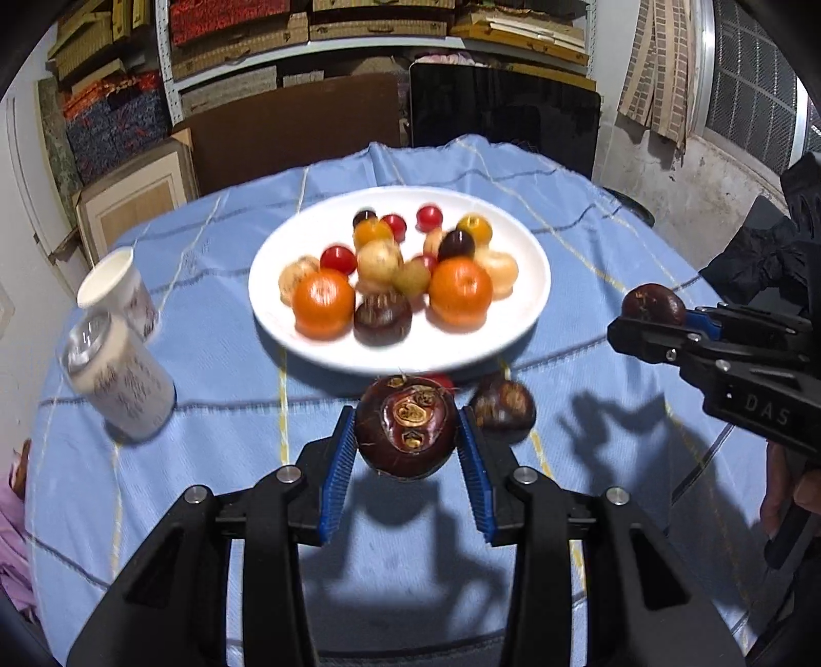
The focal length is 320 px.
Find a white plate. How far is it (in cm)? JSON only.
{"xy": [429, 348], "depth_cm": 22.2}
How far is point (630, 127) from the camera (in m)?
0.988
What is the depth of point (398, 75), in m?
0.902
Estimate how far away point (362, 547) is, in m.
0.144
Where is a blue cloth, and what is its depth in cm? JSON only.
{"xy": [406, 575], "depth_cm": 13.4}
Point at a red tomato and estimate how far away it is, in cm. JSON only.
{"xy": [337, 258], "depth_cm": 22.6}
